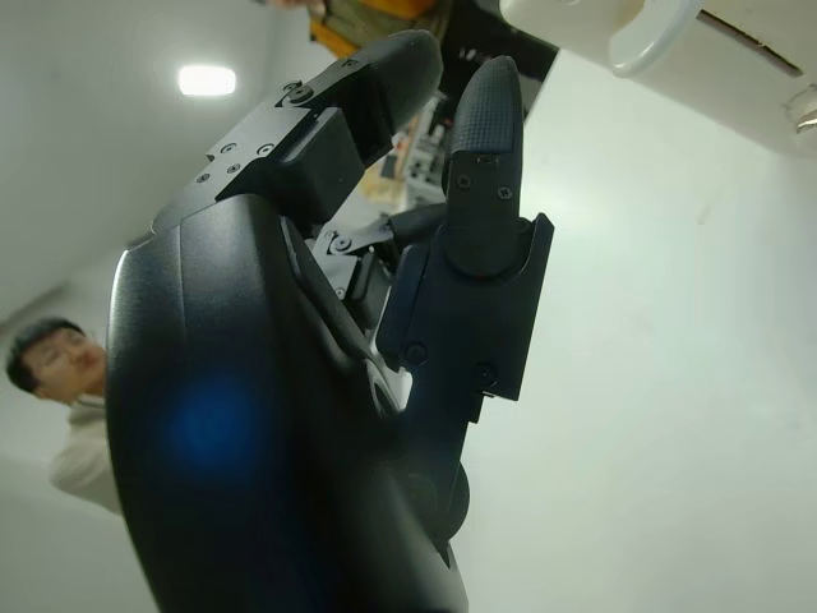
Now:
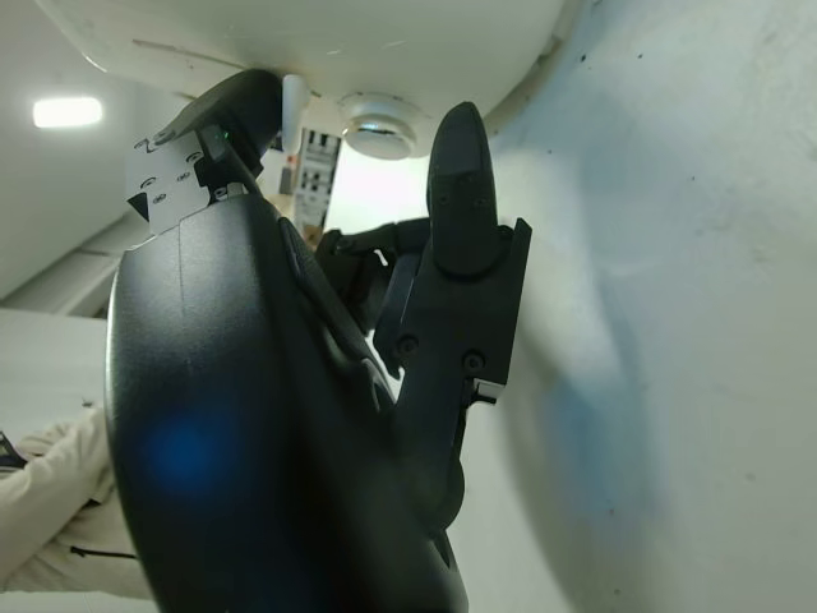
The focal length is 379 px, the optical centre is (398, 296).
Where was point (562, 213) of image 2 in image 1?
out of view
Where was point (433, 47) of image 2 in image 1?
out of view
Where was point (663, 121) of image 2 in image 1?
out of view
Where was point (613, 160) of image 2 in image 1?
out of view
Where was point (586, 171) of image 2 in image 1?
out of view
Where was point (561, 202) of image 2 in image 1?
out of view
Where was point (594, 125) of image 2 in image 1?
out of view
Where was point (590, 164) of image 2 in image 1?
out of view
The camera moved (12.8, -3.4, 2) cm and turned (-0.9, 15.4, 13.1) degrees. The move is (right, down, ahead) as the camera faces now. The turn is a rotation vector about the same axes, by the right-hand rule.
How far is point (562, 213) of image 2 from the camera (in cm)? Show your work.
In image 1: out of view, so can't triangulate
Estimated depth ~ 11.9 cm
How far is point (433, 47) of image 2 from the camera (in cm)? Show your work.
In image 1: out of view, so can't triangulate
Estimated depth ~ 11.8 cm
